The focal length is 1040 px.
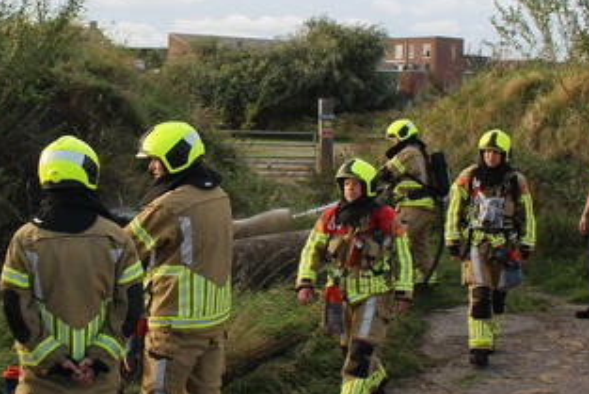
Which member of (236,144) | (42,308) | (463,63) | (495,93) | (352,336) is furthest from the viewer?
(463,63)

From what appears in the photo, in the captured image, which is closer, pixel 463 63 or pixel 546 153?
pixel 546 153

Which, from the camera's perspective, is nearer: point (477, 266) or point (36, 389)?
point (36, 389)

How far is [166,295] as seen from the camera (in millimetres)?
5323

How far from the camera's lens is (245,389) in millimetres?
7230

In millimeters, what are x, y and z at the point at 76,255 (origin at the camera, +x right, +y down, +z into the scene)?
(-962, 259, 4543)

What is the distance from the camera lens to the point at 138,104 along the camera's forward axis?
486 inches

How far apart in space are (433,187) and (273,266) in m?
1.78

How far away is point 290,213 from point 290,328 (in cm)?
409

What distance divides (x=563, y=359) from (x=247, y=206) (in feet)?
16.1

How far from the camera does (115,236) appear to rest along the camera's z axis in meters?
4.67

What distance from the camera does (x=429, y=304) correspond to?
10.7 m

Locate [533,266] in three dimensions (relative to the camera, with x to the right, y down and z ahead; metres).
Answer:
(2.74, 0.80, 12.66)

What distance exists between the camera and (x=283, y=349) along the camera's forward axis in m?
7.78

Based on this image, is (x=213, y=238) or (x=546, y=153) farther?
(x=546, y=153)

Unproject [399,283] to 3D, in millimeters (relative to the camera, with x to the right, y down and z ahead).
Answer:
(655, 546, 6794)

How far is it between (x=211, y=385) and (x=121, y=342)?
0.84m

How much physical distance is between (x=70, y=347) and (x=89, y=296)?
0.24 m

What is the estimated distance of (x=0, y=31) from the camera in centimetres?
1076

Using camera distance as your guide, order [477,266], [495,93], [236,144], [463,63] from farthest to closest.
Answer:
[463,63] → [495,93] → [236,144] → [477,266]

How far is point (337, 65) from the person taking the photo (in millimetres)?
30878

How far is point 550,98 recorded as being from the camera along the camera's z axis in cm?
1668

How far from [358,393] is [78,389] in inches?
99.2
